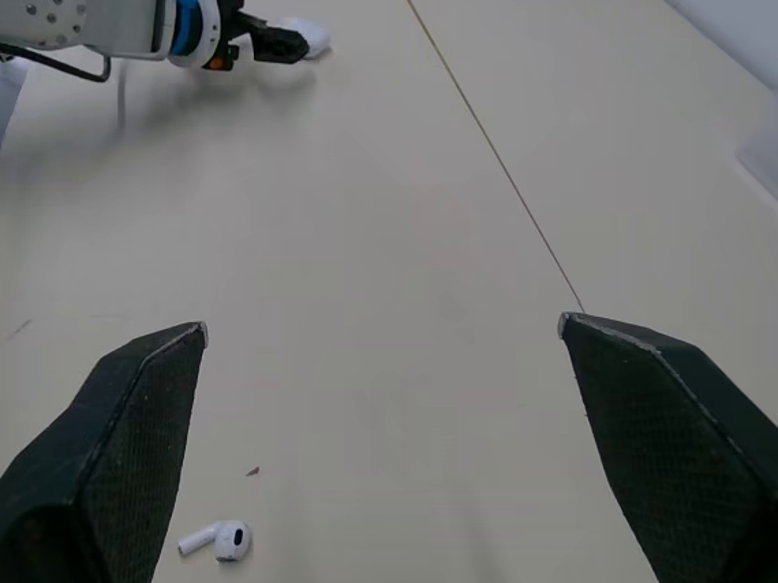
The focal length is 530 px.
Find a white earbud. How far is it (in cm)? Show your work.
Location: (234, 535)
Edge pixels: (180, 540), (250, 540)
Apparent size = 250 - 180 = 70 px
True size ~ 3.0 cm
Distance = focal length * true size / apparent size = 530 * 3.0 / 70 = 22.7 cm
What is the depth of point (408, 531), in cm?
24.7
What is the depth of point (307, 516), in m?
0.25
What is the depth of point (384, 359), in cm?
30.4
